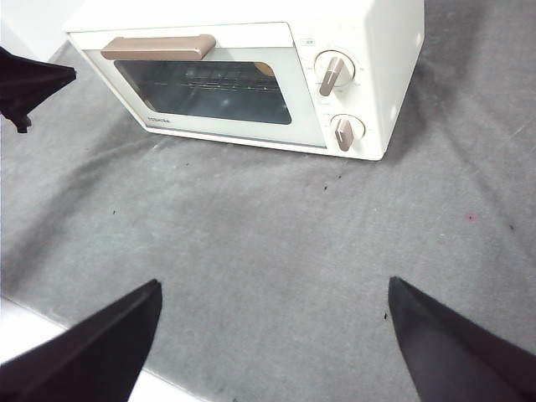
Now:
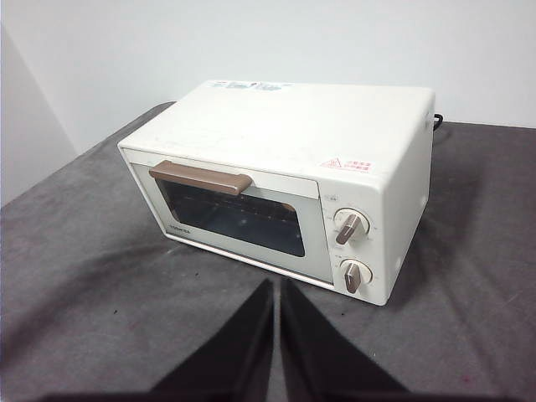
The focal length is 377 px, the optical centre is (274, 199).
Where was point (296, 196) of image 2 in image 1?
[269, 48]
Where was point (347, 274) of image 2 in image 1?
[338, 130]
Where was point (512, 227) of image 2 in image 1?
[518, 55]
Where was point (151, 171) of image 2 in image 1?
[103, 52]
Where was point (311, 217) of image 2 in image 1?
[290, 72]
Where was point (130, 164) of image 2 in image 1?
[83, 52]
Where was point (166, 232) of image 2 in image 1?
[146, 126]
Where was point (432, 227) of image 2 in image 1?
[430, 70]
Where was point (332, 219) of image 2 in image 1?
[312, 68]
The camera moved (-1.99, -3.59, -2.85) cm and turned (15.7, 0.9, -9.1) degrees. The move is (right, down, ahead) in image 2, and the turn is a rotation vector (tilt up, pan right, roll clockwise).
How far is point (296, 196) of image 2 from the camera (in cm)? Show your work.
Match in image 1: (269, 48)
Lens distortion: small
Without the rotation = (269, 48) rotated by (-15.7, -0.9, 9.1) degrees = (278, 159)
Shift in y = 159 - 196 = -37 px
Pixels from centre = 159 - 199 = -40 px
Depth = (focal length * move down - pixels from centre * move ahead) / shift = (377 * (-3.59) - (-40) * (-2.85)) / (-37) = (-1353.43 - 114) / (-37) = -1467.43 / (-37) = 39.7 cm
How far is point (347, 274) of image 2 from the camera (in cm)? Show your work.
Match in image 1: (338, 130)
Lens distortion: small
Without the rotation = (338, 130) rotated by (-15.7, -0.9, 9.1) degrees = (333, 244)
Shift in y = 244 - 274 = -30 px
Pixels from centre = 244 - 199 = 45 px
Depth = (focal length * move down - pixels from centre * move ahead) / shift = (377 * (-3.59) - 45 * (-2.85)) / (-30) = (-1353.43 - (-128.25)) / (-30) = -1225.18 / (-30) = 40.8 cm
